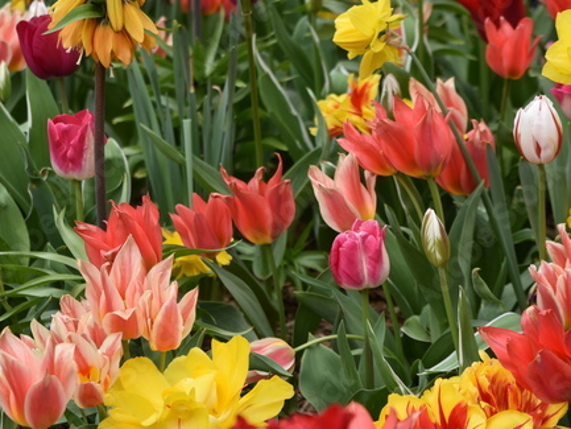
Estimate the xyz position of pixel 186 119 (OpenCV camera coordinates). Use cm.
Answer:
(-19, -19, 250)

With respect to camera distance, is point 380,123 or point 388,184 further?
point 388,184

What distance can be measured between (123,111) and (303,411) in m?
1.10

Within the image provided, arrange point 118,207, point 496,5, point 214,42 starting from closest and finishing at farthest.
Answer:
point 118,207 → point 496,5 → point 214,42

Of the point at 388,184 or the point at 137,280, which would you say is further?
the point at 388,184

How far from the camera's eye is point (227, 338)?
88.9 inches

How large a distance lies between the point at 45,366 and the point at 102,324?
0.56 feet

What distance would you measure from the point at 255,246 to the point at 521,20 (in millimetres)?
678

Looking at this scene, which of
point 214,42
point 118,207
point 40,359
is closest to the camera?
point 40,359

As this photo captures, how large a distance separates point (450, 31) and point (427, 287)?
1494mm

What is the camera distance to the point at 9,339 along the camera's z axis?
153 centimetres

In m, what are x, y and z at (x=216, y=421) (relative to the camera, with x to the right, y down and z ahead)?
(-0.08, 0.25, 1.52)

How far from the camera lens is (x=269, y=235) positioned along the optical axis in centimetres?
206

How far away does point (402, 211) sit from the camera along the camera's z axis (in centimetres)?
258

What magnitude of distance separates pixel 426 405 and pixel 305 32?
5.82ft

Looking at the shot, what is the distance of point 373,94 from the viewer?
98.7 inches

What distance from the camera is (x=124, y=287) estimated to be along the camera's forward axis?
5.68ft

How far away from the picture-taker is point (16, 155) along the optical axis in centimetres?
253

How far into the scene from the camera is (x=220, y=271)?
209 centimetres

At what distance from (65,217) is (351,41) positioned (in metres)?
0.64

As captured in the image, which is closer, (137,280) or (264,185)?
(137,280)

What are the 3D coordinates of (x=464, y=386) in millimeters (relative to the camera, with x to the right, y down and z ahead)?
(222, 213, 1610)

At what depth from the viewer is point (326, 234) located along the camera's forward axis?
277 centimetres
